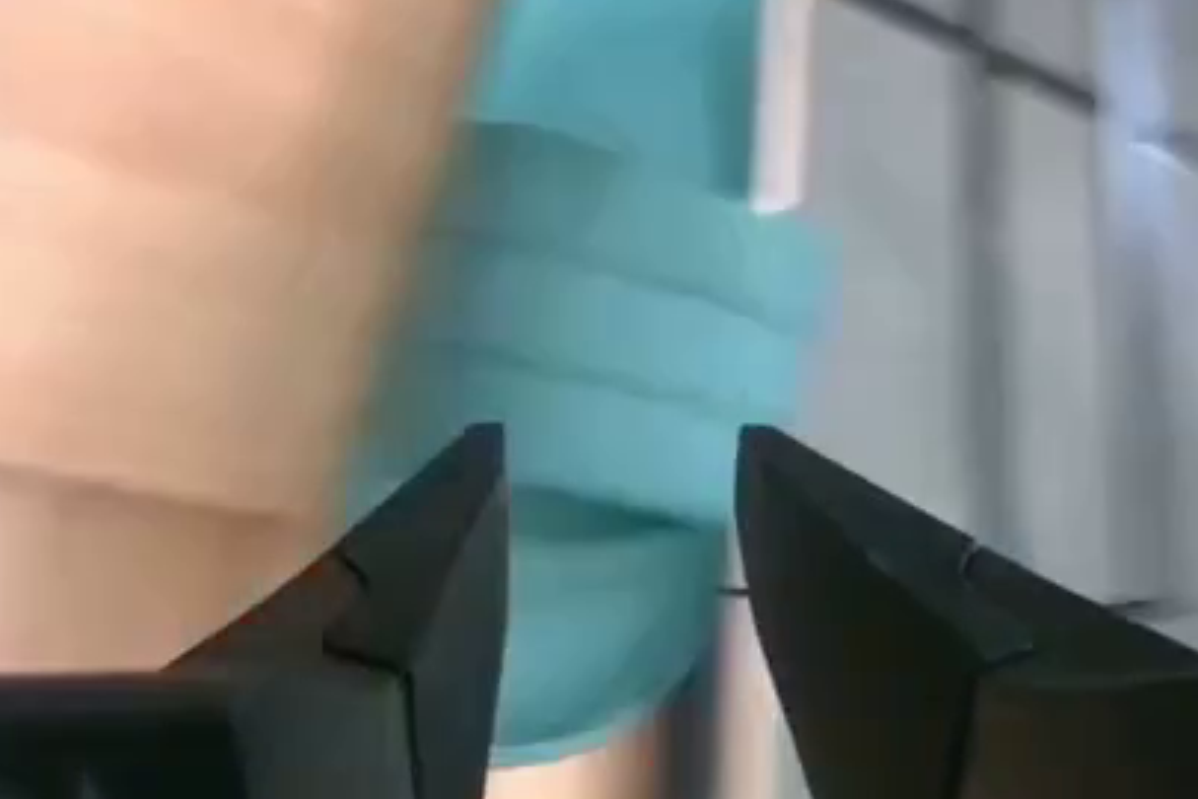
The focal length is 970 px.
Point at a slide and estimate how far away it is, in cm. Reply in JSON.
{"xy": [604, 335], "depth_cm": 20.6}
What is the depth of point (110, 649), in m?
0.240
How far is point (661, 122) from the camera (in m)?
0.259
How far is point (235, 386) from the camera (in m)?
0.227
